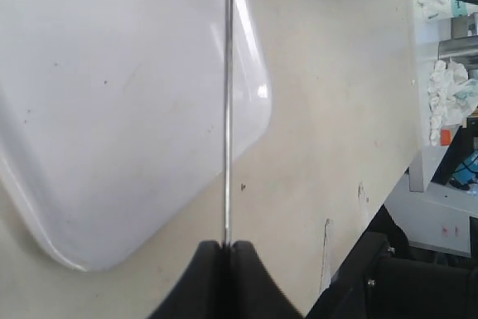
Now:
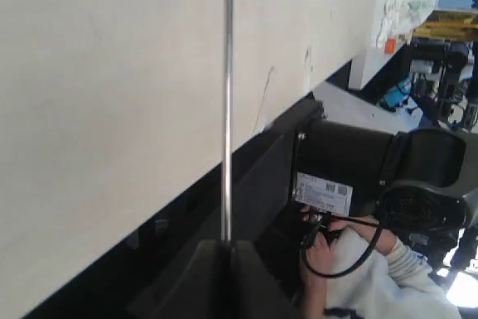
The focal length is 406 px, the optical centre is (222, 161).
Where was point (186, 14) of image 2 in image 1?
[239, 221]
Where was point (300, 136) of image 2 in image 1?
[369, 283]
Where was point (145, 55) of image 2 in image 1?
hidden
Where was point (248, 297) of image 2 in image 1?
on the gripper
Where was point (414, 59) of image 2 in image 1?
[475, 137]
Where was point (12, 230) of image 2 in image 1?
out of view
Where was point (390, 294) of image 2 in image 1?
out of view
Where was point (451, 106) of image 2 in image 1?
out of view
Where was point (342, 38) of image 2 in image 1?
[392, 157]
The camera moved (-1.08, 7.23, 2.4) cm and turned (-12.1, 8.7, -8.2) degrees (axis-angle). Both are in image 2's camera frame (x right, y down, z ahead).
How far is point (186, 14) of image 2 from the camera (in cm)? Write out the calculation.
Same point in image 1: (239, 221)
Lens distortion: small
With the camera's turn undone = (239, 221) rotated by (12.1, -8.7, 8.2) degrees = (175, 132)
Shift in y = 132 - 14 = 118 px
Pixels from centre = 132 - 161 = -29 px
Depth = (focal length · move down - pixels from centre · move ahead) / shift = (406 · 7.23 - (-29) · 2.4) / 118 = (2935.38 - (-69.6)) / 118 = 3004.98 / 118 = 25.5 cm
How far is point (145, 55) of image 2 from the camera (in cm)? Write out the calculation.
Same point in image 1: hidden, so can't triangulate
Depth by eye ≈ 23.0 cm
